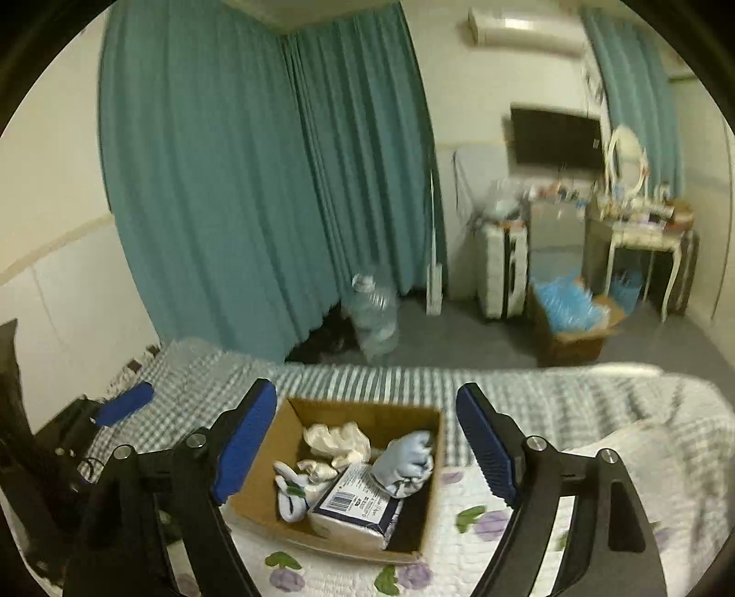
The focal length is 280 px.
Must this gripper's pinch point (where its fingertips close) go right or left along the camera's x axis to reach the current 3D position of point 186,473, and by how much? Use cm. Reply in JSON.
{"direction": "left", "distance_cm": 5.2}

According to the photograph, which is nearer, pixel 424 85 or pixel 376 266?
pixel 424 85

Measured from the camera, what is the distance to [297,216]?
1734 millimetres

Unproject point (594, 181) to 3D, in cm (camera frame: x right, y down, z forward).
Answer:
(160.3, -89.5, 136.0)

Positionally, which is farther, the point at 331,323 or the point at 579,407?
the point at 331,323

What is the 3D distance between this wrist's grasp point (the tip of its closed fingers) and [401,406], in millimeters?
222

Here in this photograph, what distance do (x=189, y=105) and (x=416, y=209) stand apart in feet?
5.289

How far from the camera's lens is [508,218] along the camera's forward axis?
1.442m

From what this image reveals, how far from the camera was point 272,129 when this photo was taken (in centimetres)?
141.7

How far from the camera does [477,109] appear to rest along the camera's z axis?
1.431m

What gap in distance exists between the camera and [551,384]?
41.8 centimetres

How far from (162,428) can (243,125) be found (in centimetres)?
143.1

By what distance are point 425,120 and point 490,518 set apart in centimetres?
208.0

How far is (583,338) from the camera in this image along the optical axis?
111.3cm

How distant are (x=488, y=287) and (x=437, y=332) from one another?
1.438 ft

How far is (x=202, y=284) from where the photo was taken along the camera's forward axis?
1037 mm

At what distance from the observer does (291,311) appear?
1.688m

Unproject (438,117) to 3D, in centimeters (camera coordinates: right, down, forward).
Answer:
(48.2, -127.8, 154.8)

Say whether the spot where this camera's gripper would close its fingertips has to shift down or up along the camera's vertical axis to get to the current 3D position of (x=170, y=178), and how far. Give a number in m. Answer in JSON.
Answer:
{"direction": "up", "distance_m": 0.537}

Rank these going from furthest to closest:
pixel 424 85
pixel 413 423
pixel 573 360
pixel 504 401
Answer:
pixel 424 85
pixel 573 360
pixel 504 401
pixel 413 423

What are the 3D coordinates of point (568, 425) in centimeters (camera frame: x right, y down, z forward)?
(31.8, 18.4, 33.5)

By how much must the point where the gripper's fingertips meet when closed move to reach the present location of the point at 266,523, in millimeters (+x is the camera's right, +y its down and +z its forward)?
(-105, 186, 87)

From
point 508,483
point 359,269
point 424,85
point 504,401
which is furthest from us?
point 359,269

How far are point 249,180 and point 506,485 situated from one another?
5.091ft

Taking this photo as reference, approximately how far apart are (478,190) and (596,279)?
1056 mm

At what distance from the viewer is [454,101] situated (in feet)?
4.771

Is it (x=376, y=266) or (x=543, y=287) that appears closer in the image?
(x=543, y=287)
